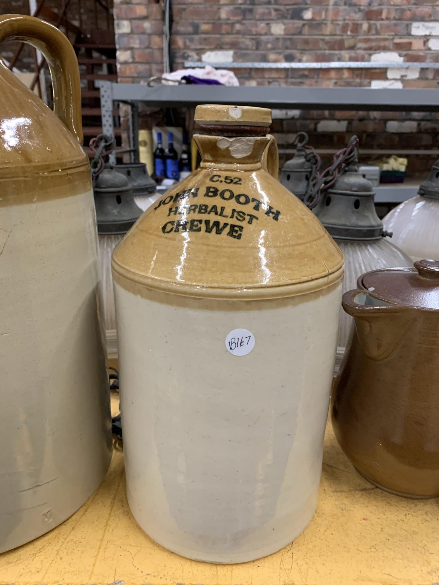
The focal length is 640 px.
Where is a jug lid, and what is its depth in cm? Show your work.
Pixel: (232, 115)
Endpoints: (195, 113), (271, 117)
Size in the image = √((271 - 195)² + (117 - 113)²) = 76 px
Real size ≈ 5.7 cm
Depth = focal length × real size / size in the image = 640 × 5.7 / 76 = 48.0 cm
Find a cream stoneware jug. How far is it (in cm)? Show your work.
Pixel: (225, 351)
Endpoints: (221, 561), (235, 109)
Size in the image = √((235 - 221)² + (561 - 109)²) = 452 px
Real size ≈ 34.2 cm
Depth = focal length × real size / size in the image = 640 × 34.2 / 452 = 48.4 cm
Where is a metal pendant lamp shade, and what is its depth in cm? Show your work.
Pixel: (355, 234)
Endpoints: (337, 369), (355, 150)
Size in the image = √((355 - 337)² + (369 - 150)²) = 220 px
Real size ≈ 25.2 cm
Depth = focal length × real size / size in the image = 640 × 25.2 / 220 = 73.3 cm
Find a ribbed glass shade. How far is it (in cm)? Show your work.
Pixel: (358, 267)
Endpoints: (335, 368), (382, 237)
Size in the image = √((382 - 335)² + (368 - 237)²) = 139 px
Real size ≈ 15.9 cm
Depth = focal length × real size / size in the image = 640 × 15.9 / 139 = 73.2 cm
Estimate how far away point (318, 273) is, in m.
0.468
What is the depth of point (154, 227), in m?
0.481
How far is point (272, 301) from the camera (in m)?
0.452
